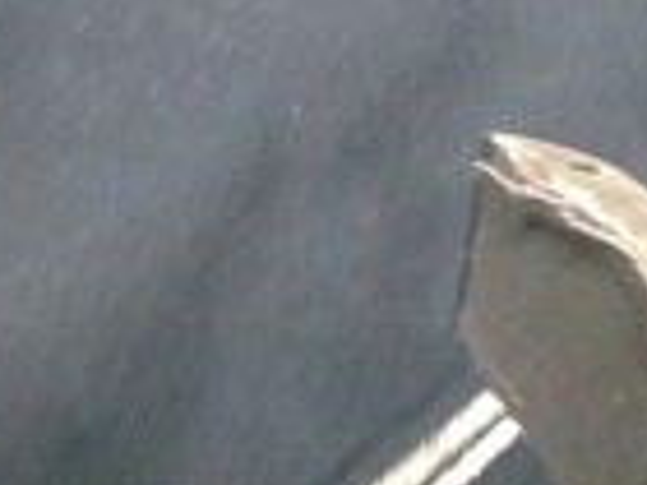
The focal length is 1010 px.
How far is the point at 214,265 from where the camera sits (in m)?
0.18

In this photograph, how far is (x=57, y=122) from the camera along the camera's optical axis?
202 millimetres

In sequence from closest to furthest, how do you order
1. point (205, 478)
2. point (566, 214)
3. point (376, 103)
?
point (566, 214), point (205, 478), point (376, 103)

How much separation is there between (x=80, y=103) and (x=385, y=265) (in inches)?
2.88

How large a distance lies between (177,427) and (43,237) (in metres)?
0.05

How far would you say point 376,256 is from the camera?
185 millimetres

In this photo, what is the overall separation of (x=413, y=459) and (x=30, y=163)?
92 millimetres

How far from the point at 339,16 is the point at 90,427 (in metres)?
0.12

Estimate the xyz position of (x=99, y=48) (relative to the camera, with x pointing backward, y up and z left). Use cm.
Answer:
(-21.9, 4.4, 5.0)

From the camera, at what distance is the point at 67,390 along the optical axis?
0.16 metres

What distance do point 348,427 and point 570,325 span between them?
7.3 centimetres

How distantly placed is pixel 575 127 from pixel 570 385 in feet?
0.42

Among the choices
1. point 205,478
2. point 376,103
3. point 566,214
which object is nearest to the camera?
point 566,214

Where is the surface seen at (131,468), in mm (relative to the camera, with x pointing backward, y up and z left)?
(-153, -35, 29)

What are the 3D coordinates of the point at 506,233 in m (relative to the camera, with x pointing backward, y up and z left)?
(-0.104, 0.001, -0.017)

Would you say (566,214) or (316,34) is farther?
(316,34)

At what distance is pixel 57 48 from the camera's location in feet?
0.71

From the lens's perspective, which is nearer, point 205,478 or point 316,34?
point 205,478

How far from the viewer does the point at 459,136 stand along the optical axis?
20.8 centimetres

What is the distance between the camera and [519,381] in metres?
0.10

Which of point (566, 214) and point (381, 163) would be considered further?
point (381, 163)

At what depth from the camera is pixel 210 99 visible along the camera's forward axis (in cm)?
21.0

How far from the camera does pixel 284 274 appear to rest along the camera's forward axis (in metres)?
0.18
